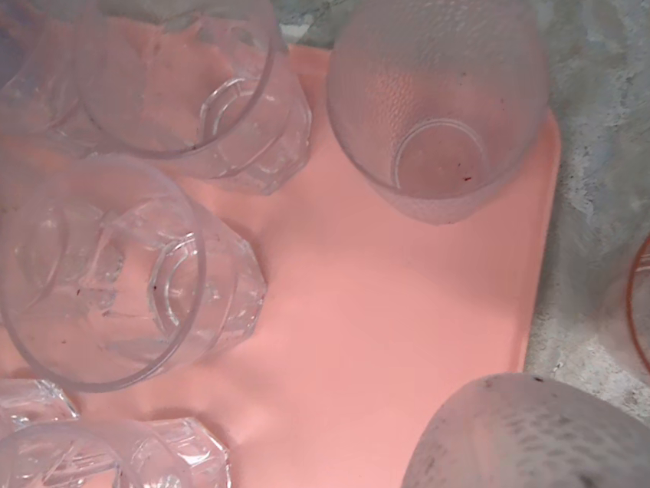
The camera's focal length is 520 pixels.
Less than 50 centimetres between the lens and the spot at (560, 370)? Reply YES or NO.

YES

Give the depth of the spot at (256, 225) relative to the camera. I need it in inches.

11.5 inches

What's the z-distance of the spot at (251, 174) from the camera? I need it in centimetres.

25.5 centimetres

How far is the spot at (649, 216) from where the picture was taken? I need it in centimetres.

25.4 centimetres

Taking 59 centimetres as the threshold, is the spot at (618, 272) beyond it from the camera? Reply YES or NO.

NO

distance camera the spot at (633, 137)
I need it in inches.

10.3 inches

